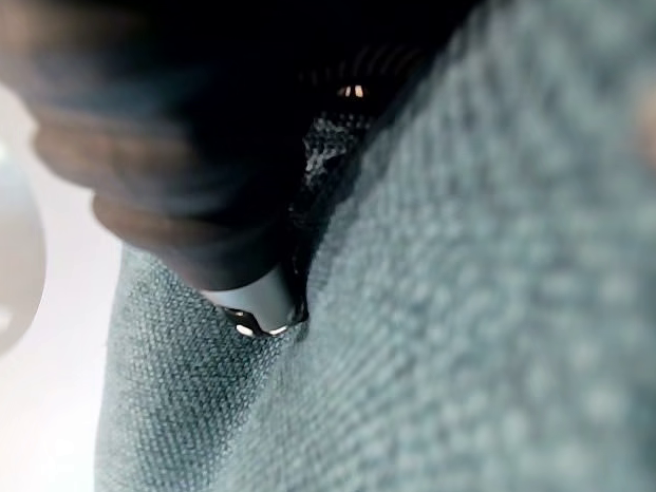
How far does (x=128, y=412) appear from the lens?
109 mm

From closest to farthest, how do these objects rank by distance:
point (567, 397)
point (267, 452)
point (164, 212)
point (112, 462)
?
1. point (567, 397)
2. point (164, 212)
3. point (267, 452)
4. point (112, 462)

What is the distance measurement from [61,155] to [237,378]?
0.250 feet

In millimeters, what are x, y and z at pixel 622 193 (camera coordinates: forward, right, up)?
(42, 36, 6)

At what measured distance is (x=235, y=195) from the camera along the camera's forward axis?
0.204ft

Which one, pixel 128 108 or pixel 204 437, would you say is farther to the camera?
pixel 204 437

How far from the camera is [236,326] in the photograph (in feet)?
0.308

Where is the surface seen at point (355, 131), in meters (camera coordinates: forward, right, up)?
(0.091, 0.007, 0.031)

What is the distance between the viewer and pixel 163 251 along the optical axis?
6.8 cm

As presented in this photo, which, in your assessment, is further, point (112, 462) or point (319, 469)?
point (112, 462)

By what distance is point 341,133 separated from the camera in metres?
0.092

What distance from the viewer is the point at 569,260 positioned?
0.045 metres

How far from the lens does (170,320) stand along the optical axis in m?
0.105

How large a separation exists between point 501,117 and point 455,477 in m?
0.052

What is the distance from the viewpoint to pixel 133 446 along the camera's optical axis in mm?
109

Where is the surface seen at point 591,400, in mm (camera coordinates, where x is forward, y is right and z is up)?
(39, 30, -18)

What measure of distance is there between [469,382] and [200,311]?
3.26 inches

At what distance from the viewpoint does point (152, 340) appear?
0.351 ft

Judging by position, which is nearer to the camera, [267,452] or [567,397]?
[567,397]

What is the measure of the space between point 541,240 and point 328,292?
48mm

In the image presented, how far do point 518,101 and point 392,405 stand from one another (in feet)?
0.165

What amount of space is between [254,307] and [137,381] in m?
0.058

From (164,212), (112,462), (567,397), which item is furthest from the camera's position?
(112,462)
